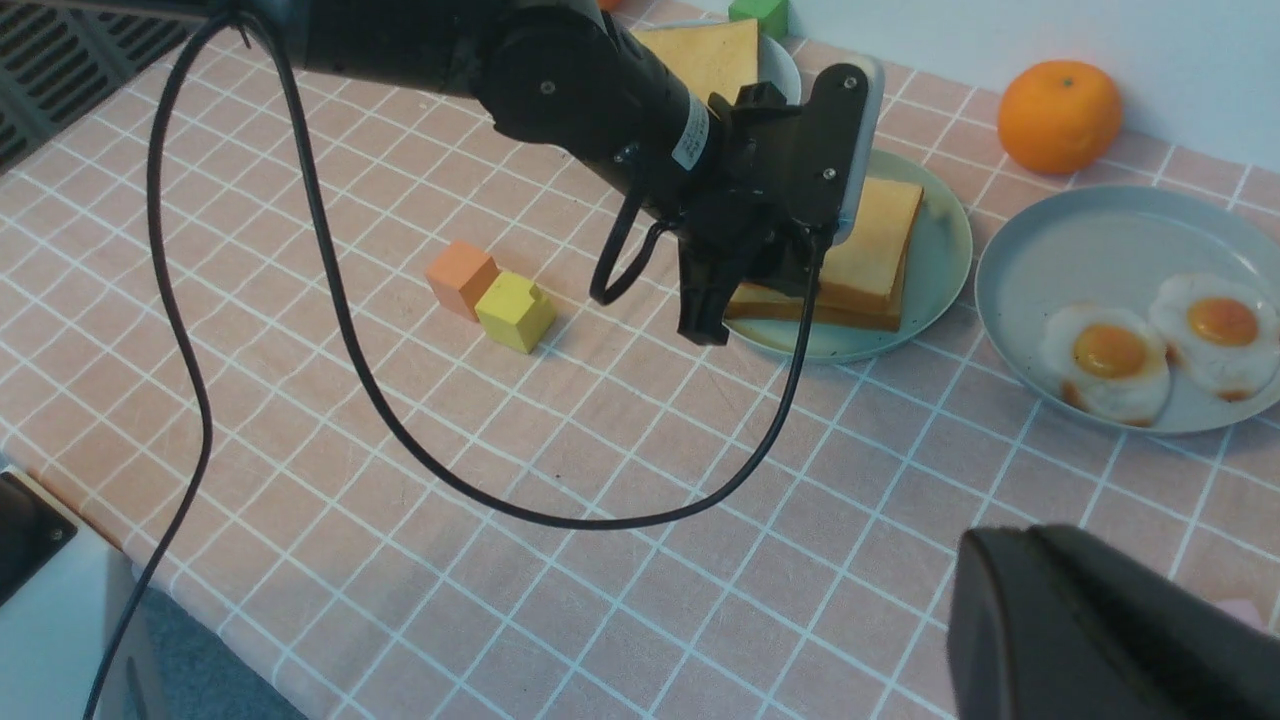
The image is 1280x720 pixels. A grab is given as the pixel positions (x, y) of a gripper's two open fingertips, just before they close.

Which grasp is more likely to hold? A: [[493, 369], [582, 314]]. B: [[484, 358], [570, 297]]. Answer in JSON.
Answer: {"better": "B", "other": "slips"}

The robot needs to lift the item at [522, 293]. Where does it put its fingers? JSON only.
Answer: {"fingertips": [[481, 353], [559, 291]]}

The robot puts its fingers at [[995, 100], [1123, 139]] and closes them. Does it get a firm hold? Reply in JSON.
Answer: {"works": true}

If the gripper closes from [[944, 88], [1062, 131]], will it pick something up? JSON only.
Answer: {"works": false, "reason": "finger_hits_object"}

